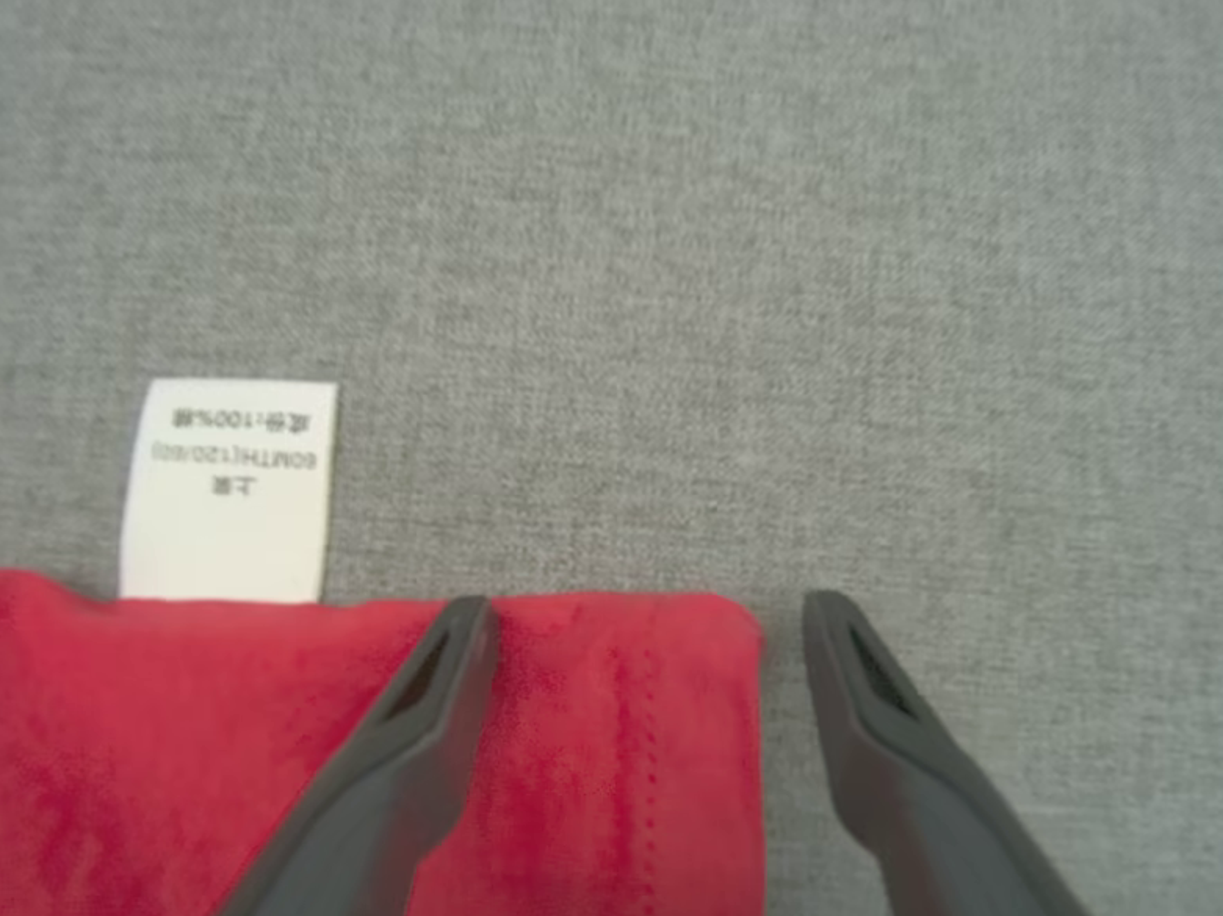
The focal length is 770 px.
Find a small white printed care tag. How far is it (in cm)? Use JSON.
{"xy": [230, 465], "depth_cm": 10.7}
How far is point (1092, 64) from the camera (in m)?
0.126
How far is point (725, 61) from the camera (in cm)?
12.2
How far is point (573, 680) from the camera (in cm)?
10.2
